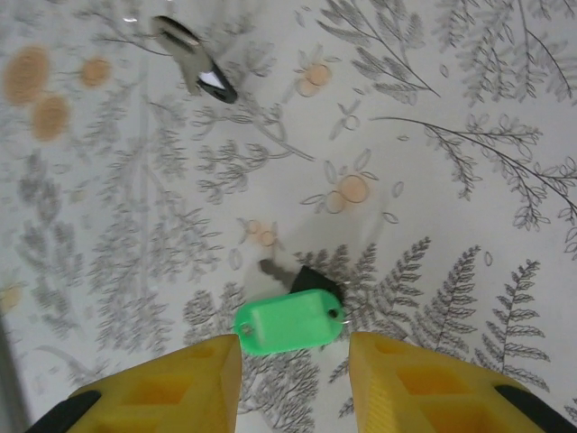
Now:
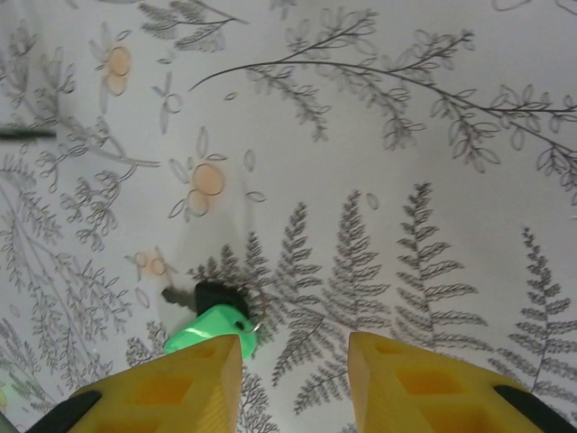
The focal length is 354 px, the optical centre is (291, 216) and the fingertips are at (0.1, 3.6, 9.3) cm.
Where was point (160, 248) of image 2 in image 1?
[278, 224]
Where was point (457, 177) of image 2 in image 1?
[563, 267]
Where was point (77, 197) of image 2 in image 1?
[218, 153]
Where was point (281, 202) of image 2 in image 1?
[410, 230]
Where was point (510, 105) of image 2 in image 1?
out of view
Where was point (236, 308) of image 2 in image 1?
[336, 297]
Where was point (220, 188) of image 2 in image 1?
[361, 199]
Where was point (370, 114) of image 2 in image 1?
[511, 196]
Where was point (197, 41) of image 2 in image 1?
[394, 91]
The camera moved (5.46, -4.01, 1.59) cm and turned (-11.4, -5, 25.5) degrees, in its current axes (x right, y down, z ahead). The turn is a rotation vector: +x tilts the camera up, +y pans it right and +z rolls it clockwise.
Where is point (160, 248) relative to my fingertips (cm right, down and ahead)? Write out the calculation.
In image 1: (278, 224)
Lens distortion: small
Without the rotation = (278, 224) rotated by (11.4, 5, -25.5) degrees = (297, 153)
Shift in x = 297 - 160 = 137 px
Pixels from centre = 297 - 291 = 6 px
Depth = (focal length × move right - pixels from centre × move ahead) / shift = (354 × 5.46 - 6 × 1.59) / 137 = (1932.84 - 9.54) / 137 = 1923.3 / 137 = 14.0 cm
Right of the camera = (x - centre x) × depth / focal length = (160 - 291) × 14.0 / 354 = -5.2 cm
Down from the camera = (y - centre y) × depth / focal length = (248 - 216) × 14.0 / 354 = 1.3 cm
From the fingertips = (right, down, depth) - fingertips = (-5.2, 1.3, 14.0) - (0.1, 3.6, 9.3) = (-5.3, -2.3, 4.7) cm
Would closing now pinch that exact spot? no
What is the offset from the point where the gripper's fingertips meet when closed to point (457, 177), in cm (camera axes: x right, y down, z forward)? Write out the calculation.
In image 1: (563, 267)
Lens distortion: small
Without the rotation = (563, 267) rotated by (11.4, 5, -25.5) degrees = (602, 58)
Shift in x = 602 - 457 = 145 px
Pixels from centre = 602 - 291 = 311 px
Depth = (focal length × move right - pixels from centre × move ahead) / shift = (354 × 5.46 - 311 × 1.59) / 145 = (1932.84 - 494.49) / 145 = 1438.35 / 145 = 9.9 cm
Right of the camera = (x - centre x) × depth / focal length = (457 - 291) × 9.9 / 354 = 4.6 cm
Down from the camera = (y - centre y) × depth / focal length = (177 - 216) × 9.9 / 354 = -1.1 cm
From the fingertips = (right, down, depth) - fingertips = (4.6, -1.1, 9.9) - (0.1, 3.6, 9.3) = (4.5, -4.7, 0.6) cm
Would closing now pinch that exact spot? no
